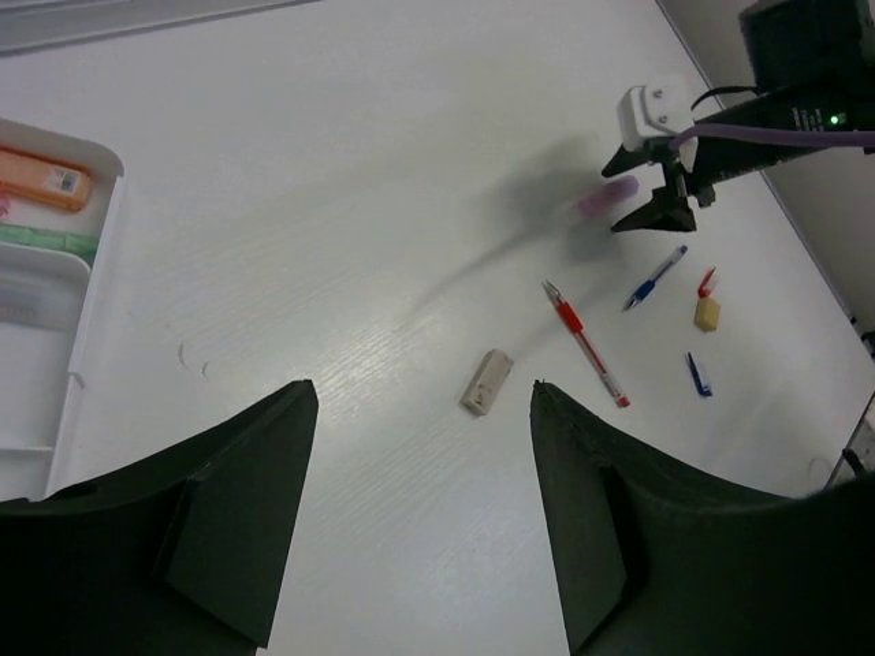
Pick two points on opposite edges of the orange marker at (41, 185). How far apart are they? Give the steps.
Real size ≈ 2.6 cm
Edges: (37, 203), (48, 161)
Apparent size = √((48 − 37)² + (203 − 161)²) = 43 px
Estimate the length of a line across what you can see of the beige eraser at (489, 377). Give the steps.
Real size ≈ 5.7 cm
Edges: (470, 412), (503, 352)
Apparent size = √((503 − 470)² + (412 − 352)²) = 68 px
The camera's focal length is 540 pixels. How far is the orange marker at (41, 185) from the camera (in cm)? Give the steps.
Depth = focal length × real size / apparent size = 540 × 2.6 / 43 = 32.7 cm
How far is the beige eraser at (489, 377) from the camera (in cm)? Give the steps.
Depth = focal length × real size / apparent size = 540 × 5.7 / 68 = 45.3 cm
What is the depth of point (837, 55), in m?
0.366
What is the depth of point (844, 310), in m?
0.755
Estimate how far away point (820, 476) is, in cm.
61.7
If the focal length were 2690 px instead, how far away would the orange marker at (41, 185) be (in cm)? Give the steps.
Depth = focal length × real size / apparent size = 2690 × 2.6 / 43 = 162.7 cm
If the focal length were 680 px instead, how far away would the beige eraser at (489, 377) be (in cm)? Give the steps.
Depth = focal length × real size / apparent size = 680 × 5.7 / 68 = 57.0 cm
